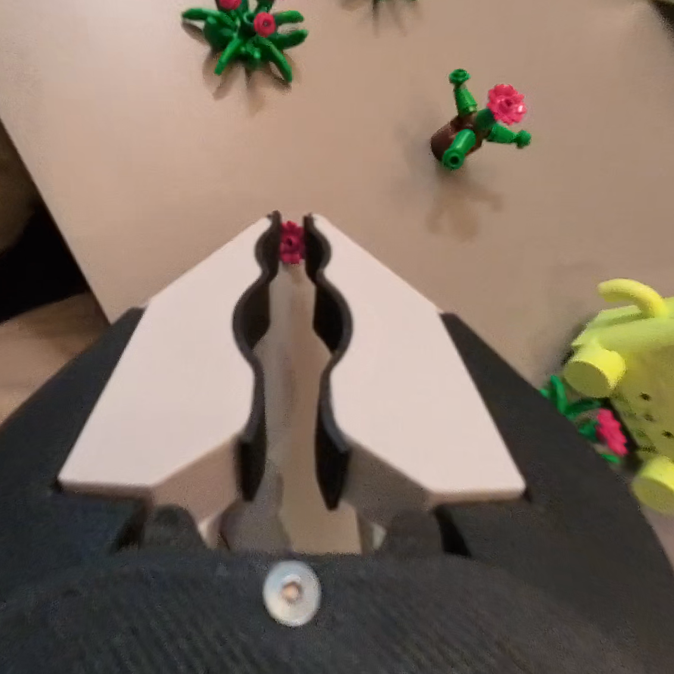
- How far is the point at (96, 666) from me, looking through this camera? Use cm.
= 4.8
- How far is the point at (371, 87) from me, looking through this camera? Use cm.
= 18.4
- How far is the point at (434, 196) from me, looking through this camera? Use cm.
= 19.2
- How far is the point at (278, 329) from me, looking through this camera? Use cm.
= 16.7
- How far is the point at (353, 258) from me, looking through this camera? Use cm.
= 11.0
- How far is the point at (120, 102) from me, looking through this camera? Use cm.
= 14.9
